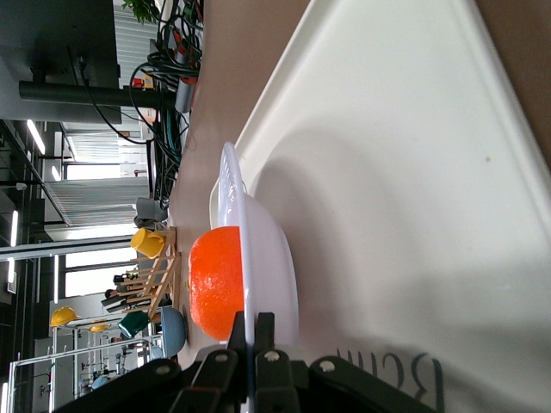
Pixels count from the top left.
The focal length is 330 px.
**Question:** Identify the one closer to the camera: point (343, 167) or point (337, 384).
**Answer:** Point (337, 384)

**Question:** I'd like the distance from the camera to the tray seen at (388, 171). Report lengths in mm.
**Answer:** 145mm

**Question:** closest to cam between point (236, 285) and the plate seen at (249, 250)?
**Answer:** The plate seen at (249, 250)

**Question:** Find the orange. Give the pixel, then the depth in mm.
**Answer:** (217, 283), 189mm

